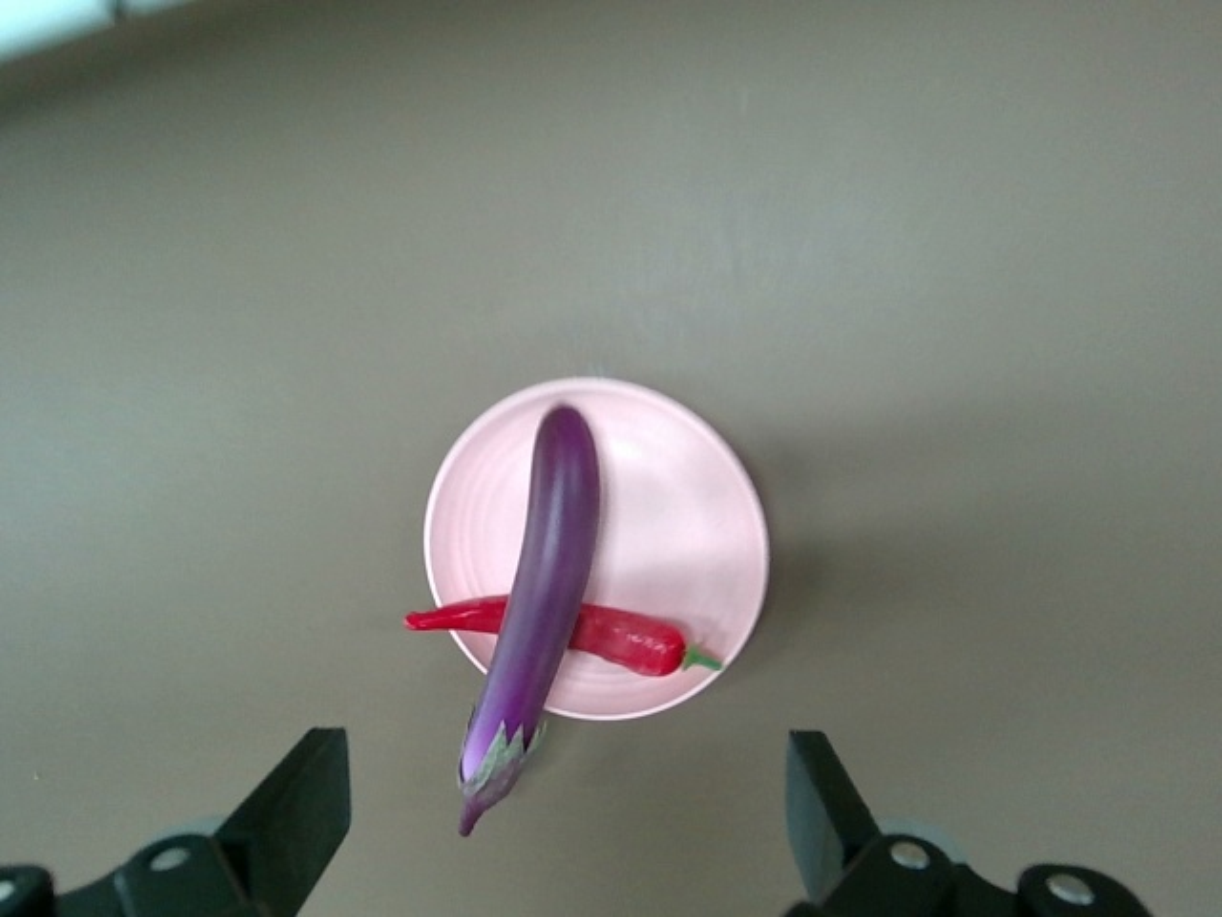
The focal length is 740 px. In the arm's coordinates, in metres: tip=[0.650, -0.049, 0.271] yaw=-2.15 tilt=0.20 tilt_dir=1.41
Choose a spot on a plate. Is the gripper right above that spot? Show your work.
Plate: pixel (669, 518)
Where the gripper would land: (684, 492)
Gap right in the picture ~ -0.009 m
Gap up in the picture ~ -0.015 m
Picture right, in the arm's axes = (cos(yaw), sin(yaw)) = (cos(-2.15), sin(-2.15)) = (-0.547, -0.837)
Picture up, in the arm's axes = (-sin(yaw), cos(yaw)) = (0.837, -0.547)
Move = gap right * picture right + gap up * picture up = -0.009 * (-0.547, -0.837) + (-0.015) * (0.837, -0.547) = (-0.008, 0.016) m
Target = tip + move = (0.650, -0.049) + (-0.008, 0.016) = (0.642, -0.033) m
Distance to move = sqrt((-0.008)**2 + 0.016**2) = 0.018 m
Lined up (within 0.02 m)? 0.018 < 0.02, so yes
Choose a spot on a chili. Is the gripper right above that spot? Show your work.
Chili: pixel (631, 637)
Where the gripper would land: (684, 492)
Gap right in the picture ~ -0.031 m
Gap up in the picture ~ -0.085 m
Picture right, in the arm's axes = (cos(yaw), sin(yaw)) = (cos(-2.15), sin(-2.15)) = (-0.547, -0.837)
Picture up, in the arm's axes = (-sin(yaw), cos(yaw)) = (0.837, -0.547)
Move = gap right * picture right + gap up * picture up = -0.031 * (-0.547, -0.837) + (-0.085) * (0.837, -0.547) = (-0.054, 0.072) m
Target = tip + move = (0.650, -0.049) + (-0.054, 0.072) = (0.596, 0.023) m
Distance to move = sqrt((-0.054)**2 + 0.072**2) = 0.090 m
Lined up (within 0.02 m)? 0.090 >= 0.02, so no
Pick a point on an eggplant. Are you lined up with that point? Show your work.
Eggplant: pixel (545, 575)
Where the gripper would land: (684, 492)
Gap right in the picture ~ -0.080 m
Gap up in the picture ~ -0.046 m
Picture right, in the arm's axes = (cos(yaw), sin(yaw)) = (cos(-2.15), sin(-2.15)) = (-0.547, -0.837)
Picture up, in the arm's axes = (-sin(yaw), cos(yaw)) = (0.837, -0.547)
Move = gap right * picture right + gap up * picture up = -0.080 * (-0.547, -0.837) + (-0.046) * (0.837, -0.547) = (0.005, 0.092) m
Target = tip + move = (0.650, -0.049) + (0.005, 0.092) = (0.655, 0.043) m
Distance to move = sqrt(0.005**2 + 0.092**2) = 0.092 m
Lined up (within 0.02 m)? 0.092 >= 0.02, so no
